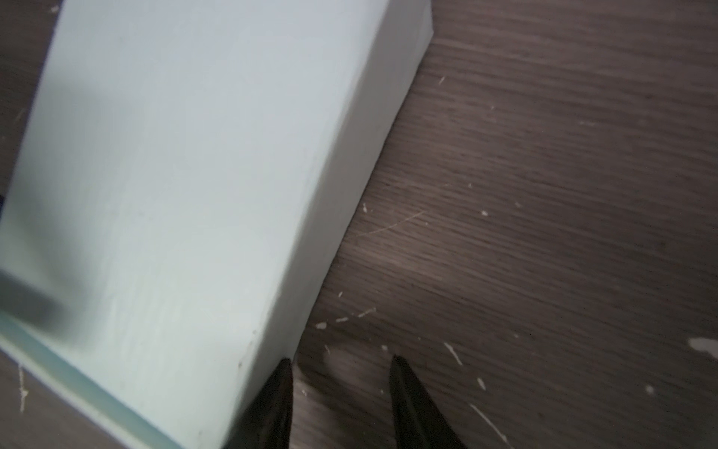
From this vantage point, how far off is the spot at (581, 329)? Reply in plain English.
The spot at (581, 329) appears at a camera distance of 8.7 cm.

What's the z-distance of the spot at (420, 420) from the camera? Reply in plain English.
The picture puts the spot at (420, 420) at a depth of 6.4 cm.

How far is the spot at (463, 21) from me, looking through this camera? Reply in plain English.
Seen from the camera, the spot at (463, 21) lies at a depth of 9.8 cm.

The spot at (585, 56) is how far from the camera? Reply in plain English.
Relative to the camera, the spot at (585, 56) sits at a depth of 9.0 cm.

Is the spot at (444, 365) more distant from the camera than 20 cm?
No.

